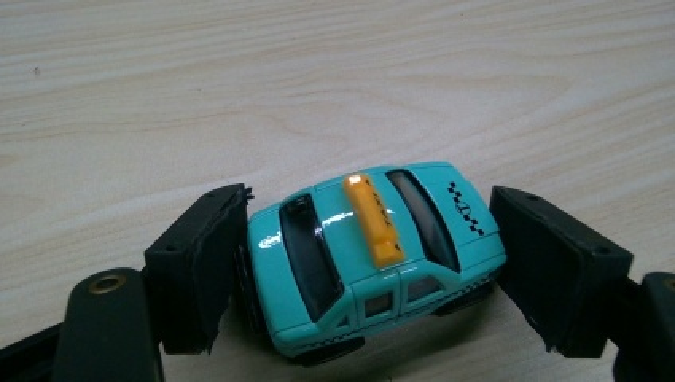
The distance between the camera and the black checkered strip at (464, 209) comes out to 7.9 centimetres.
Measured from the camera, the spot at pixel (195, 155) is 12.3 centimetres away.
In this image, the depth of the teal toy taxi at (374, 257) is roughly 6.2 centimetres.
The camera sees the spot at pixel (51, 242) at a depth of 10.7 centimetres.
The spot at pixel (212, 61) is at a depth of 14.7 centimetres.
Between the spot at pixel (7, 255) and the spot at pixel (421, 56), the more distant from the lens is the spot at pixel (421, 56).
The offset in depth of the spot at pixel (615, 89) relative to the spot at pixel (374, 215) is 7.7 centimetres.
The vector from the teal toy taxi at (374, 257) to the black checkered strip at (464, 209) has a length of 2.8 centimetres.
